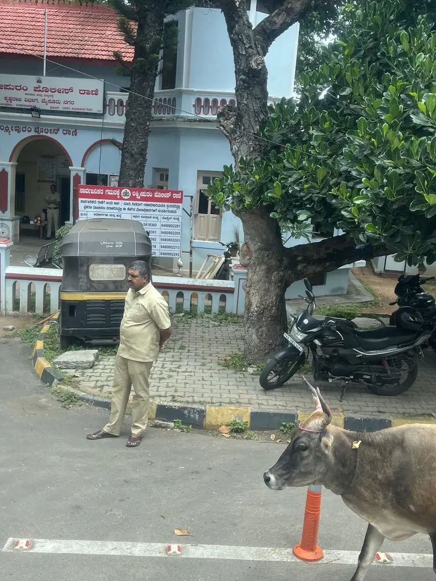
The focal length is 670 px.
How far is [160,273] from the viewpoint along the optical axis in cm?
1590

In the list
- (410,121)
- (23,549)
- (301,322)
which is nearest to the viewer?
(23,549)

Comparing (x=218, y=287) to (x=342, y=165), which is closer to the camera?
(x=342, y=165)

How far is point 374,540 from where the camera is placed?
4071 millimetres

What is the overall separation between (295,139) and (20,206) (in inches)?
658

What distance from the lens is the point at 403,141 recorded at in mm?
6117

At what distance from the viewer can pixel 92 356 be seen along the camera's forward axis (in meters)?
8.85

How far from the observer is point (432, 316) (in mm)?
8761

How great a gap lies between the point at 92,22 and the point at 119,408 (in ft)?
52.0

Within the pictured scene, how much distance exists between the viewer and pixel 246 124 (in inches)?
343

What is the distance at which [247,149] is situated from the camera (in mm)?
8723

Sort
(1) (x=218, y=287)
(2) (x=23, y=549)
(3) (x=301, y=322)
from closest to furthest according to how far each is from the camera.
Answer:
(2) (x=23, y=549), (3) (x=301, y=322), (1) (x=218, y=287)

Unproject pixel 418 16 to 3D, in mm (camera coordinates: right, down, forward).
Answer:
(2274, -3098, 7675)

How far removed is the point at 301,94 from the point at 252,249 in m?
2.07

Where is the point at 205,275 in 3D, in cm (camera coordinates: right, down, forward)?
(-26, -31, 1443)

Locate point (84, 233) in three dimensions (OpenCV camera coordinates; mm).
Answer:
(-1911, -821, 9657)

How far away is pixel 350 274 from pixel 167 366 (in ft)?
32.6

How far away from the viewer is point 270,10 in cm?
1592

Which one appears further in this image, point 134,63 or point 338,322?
point 134,63

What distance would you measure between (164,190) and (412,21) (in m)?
4.80

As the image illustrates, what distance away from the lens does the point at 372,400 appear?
8078 mm

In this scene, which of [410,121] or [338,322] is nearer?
[410,121]

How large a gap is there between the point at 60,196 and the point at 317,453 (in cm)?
1947
